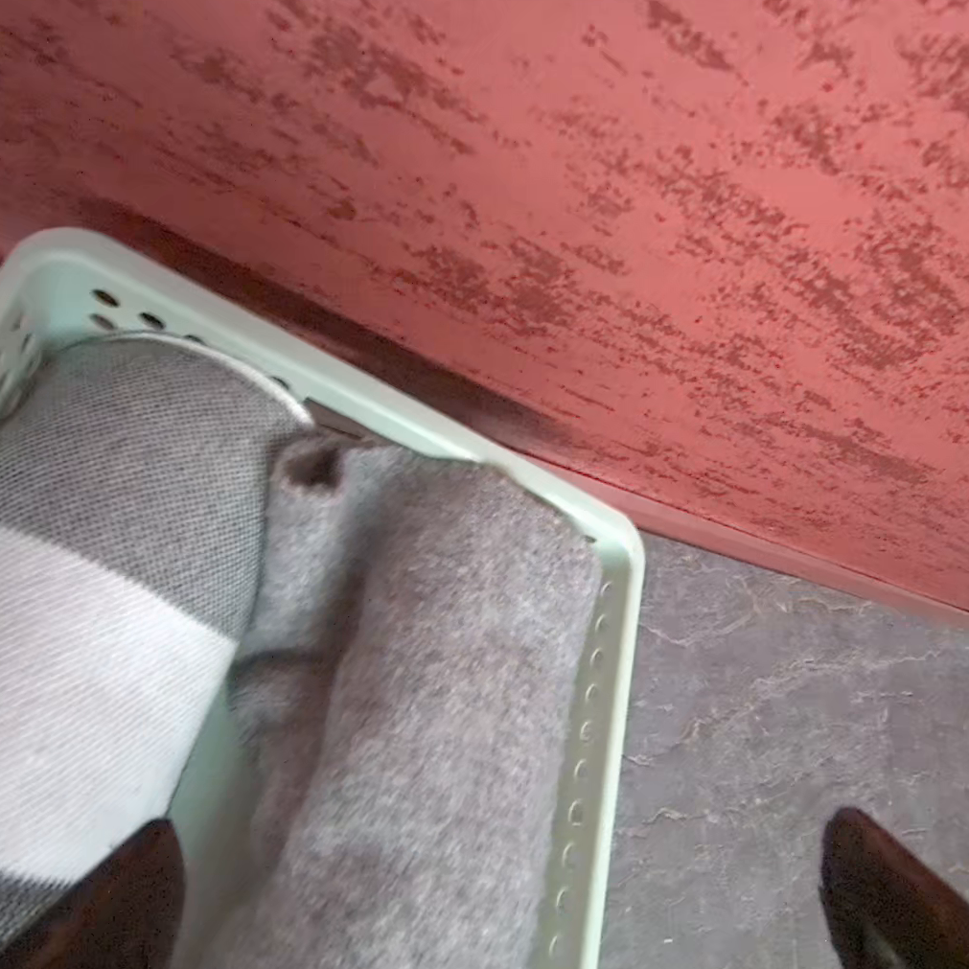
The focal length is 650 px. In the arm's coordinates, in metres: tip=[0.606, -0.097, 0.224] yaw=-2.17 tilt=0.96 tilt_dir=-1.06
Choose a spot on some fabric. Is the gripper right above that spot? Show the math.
Fabric: pixel (418, 634)
Going straight down, the gripper lands at: (232, 773)
Error right in the image ~ 0.035 m
Error up in the image ~ 0.043 m
Image right, in the arm's axes = (cos(yaw), sin(yaw)) = (cos(-2.17), sin(-2.17)) = (-0.564, -0.826)
Image up, in the arm's axes = (-sin(yaw), cos(yaw)) = (0.826, -0.564)
Move = error right * image right + error up * image up = 0.035 * (-0.564, -0.826) + 0.043 * (0.826, -0.564) = (0.016, -0.053) m
New position = tip + move = (0.606, -0.097) + (0.016, -0.053) = (0.622, -0.150) m
Distance to move = sqrt(0.016**2 + (-0.053)**2) = 0.055 m
Lined up (within 0.02 m)? 0.055 >= 0.02, so no
